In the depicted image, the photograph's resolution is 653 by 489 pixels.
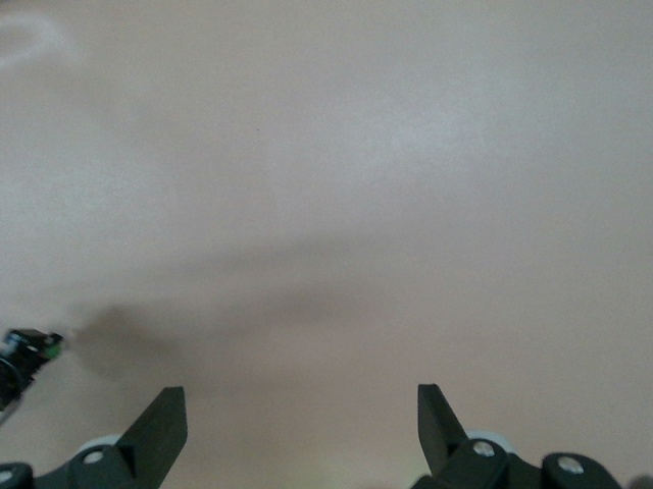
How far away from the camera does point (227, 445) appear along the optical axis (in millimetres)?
716

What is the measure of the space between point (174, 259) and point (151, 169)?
152 millimetres

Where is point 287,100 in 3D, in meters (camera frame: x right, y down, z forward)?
(-0.064, -0.225, 0.606)

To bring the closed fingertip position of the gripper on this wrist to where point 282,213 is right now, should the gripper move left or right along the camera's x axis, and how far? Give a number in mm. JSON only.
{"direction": "left", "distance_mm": 65}

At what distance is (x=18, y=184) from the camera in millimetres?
658

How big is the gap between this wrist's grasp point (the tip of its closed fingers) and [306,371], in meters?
0.541

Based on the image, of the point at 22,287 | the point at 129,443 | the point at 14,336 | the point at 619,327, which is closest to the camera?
the point at 129,443

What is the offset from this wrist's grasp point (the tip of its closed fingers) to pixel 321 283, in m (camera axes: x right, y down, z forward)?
(-0.001, 0.002, 0.490)

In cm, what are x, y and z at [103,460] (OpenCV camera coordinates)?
(-5.9, 5.6, 10.2)

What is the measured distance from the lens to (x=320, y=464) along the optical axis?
0.709m

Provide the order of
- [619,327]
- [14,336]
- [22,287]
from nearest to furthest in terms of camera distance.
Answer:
[14,336]
[619,327]
[22,287]

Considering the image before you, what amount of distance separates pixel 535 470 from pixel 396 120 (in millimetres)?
561

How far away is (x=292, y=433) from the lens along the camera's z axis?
2.306 feet

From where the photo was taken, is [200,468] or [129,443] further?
[200,468]

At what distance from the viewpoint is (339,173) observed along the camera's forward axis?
2.038 ft

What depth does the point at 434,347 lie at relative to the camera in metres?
0.660

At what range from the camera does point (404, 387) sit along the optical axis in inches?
26.57

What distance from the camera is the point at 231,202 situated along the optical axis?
2.099ft

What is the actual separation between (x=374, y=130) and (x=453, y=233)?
20.4 cm

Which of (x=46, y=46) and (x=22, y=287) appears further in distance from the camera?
(x=22, y=287)

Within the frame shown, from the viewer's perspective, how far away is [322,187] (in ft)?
2.056

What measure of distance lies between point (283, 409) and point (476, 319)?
368mm

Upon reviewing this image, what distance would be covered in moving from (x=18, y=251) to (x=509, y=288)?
2.731 feet

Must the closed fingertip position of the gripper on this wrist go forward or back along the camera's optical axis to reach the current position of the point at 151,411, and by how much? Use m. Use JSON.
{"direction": "back", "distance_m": 0.036}

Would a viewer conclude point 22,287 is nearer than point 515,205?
No

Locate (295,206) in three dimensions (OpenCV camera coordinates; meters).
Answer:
(-0.054, -0.064, 0.635)

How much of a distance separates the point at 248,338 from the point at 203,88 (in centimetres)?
41.5
